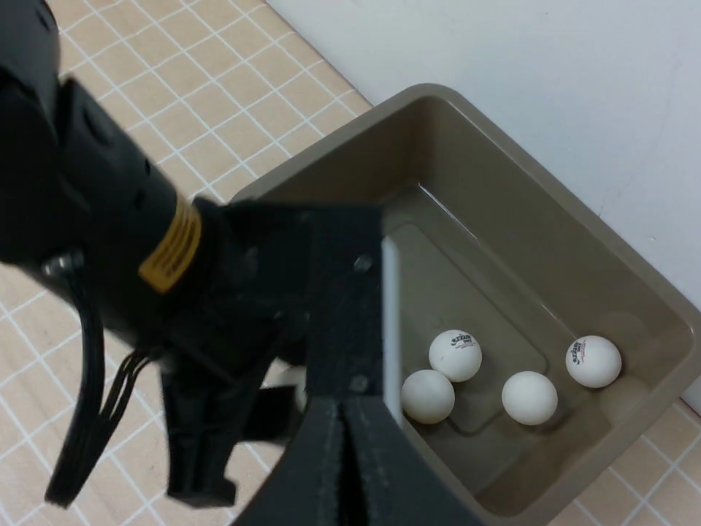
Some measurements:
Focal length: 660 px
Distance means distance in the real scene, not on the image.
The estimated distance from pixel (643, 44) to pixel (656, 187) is 0.098 m.
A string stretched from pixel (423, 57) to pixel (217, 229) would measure 0.387 m.
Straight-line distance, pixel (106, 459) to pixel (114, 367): 0.070 m.
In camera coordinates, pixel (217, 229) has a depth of 0.230 m.
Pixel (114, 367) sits 0.509 m from the camera.
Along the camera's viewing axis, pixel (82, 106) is 0.183 m out.
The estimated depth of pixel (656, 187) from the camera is 0.451 m.
